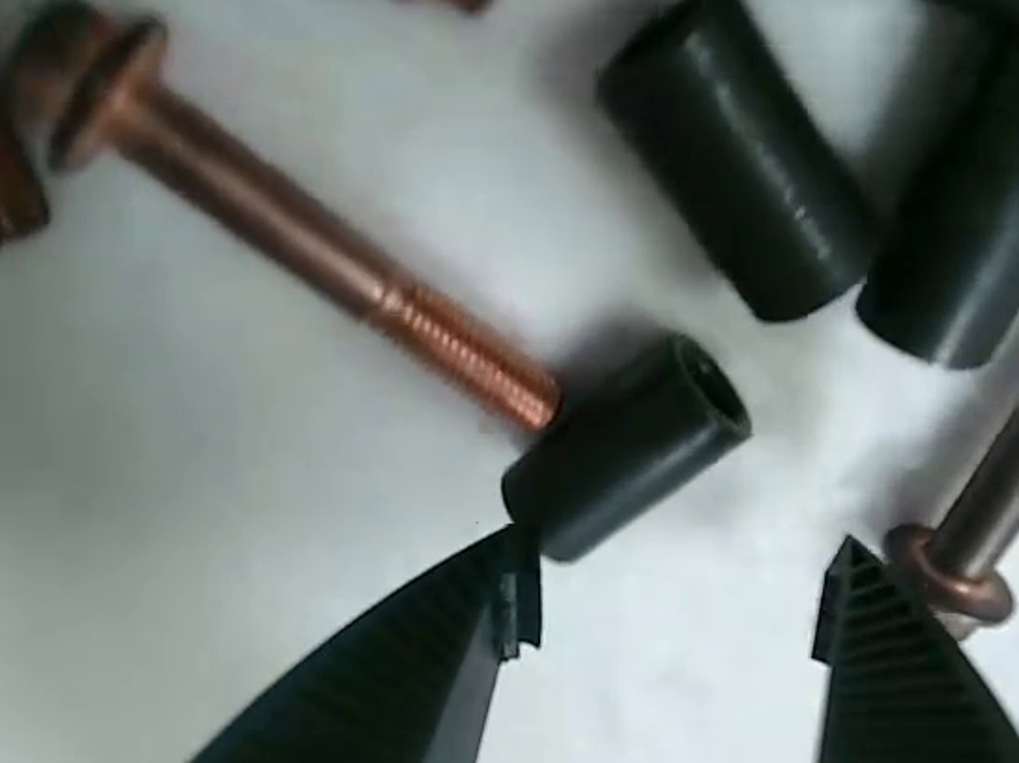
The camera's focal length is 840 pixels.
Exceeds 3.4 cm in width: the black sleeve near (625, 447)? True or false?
false
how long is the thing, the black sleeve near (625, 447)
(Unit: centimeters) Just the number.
3.7
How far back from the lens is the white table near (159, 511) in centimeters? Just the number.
13.8
